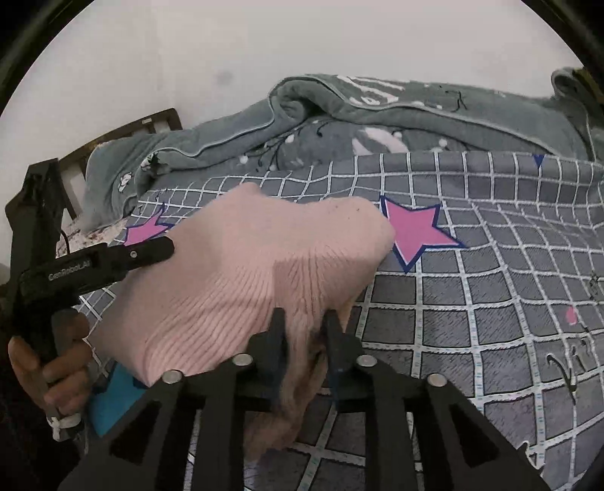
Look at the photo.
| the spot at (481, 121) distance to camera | 0.241 meters |
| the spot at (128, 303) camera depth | 0.128 meters |
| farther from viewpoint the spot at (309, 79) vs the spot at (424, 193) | the spot at (309, 79) |
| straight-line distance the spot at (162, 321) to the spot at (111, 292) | 0.232 meters |
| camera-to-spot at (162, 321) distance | 0.113 meters |
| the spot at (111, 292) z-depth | 0.241 meters |
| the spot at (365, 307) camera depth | 0.174 meters |
